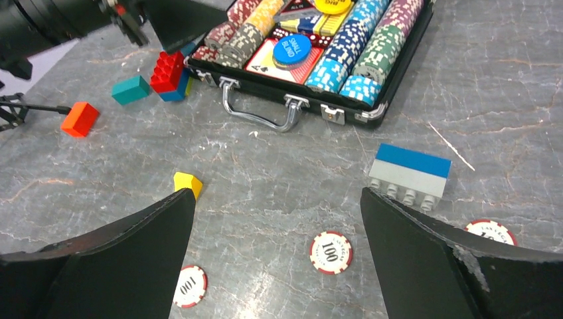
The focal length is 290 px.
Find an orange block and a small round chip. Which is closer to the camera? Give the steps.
Orange block: pixel (77, 124), depth: about 43.7 cm
Small round chip: pixel (331, 247), depth: about 27.4 cm
Compare the depths: 27.4 < 43.7
Closer: small round chip
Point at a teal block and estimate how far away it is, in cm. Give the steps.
Pixel: (131, 90)
Edge pixels: (127, 80), (134, 100)
Apparent size = sqrt((134 - 127)^2 + (100 - 80)^2) = 21 px
Physical size: about 3.3 cm
Depth = focal length * physical size / apparent size = 290 * 3.3 / 21 = 45.6 cm
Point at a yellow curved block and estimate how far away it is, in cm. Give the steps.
Pixel: (186, 181)
Edge pixels: (173, 179), (201, 190)
Apparent size = sqrt((201 - 173)^2 + (190 - 179)^2) = 30 px
Physical size: about 3.4 cm
Depth = focal length * physical size / apparent size = 290 * 3.4 / 30 = 32.9 cm
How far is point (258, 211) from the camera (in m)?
0.315
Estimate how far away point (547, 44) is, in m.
0.326
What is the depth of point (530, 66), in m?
0.318
